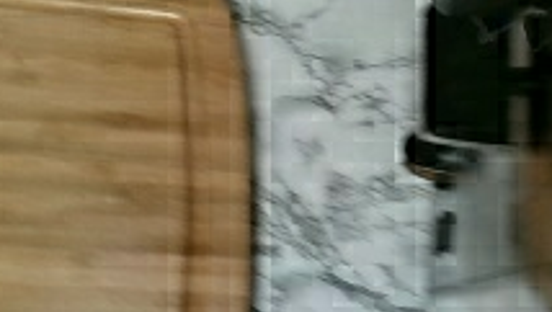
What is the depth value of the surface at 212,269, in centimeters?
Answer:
33.2 cm
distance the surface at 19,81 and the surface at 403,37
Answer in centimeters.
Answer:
17.0 cm
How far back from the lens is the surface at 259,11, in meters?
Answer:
0.377 m
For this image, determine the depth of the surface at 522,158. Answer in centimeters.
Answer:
21.7 cm
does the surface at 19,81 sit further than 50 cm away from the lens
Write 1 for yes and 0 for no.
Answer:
0
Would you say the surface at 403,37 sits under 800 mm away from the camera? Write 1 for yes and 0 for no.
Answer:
1
